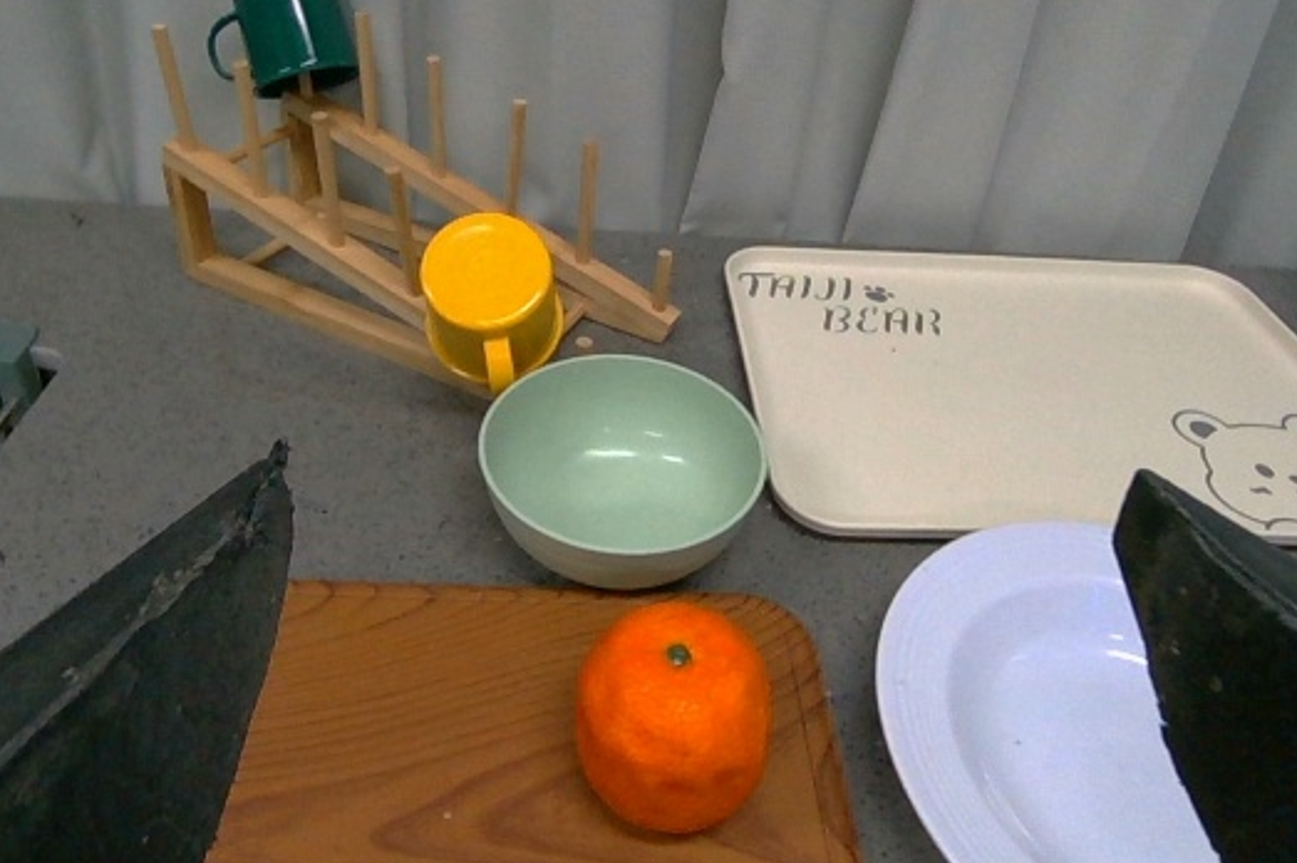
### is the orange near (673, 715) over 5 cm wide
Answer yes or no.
Yes.

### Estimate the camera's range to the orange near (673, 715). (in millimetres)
About 329 mm.

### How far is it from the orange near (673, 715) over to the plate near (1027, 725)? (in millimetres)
Roughly 181 mm in a straight line.

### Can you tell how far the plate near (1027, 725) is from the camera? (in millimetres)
The depth is 413 mm.

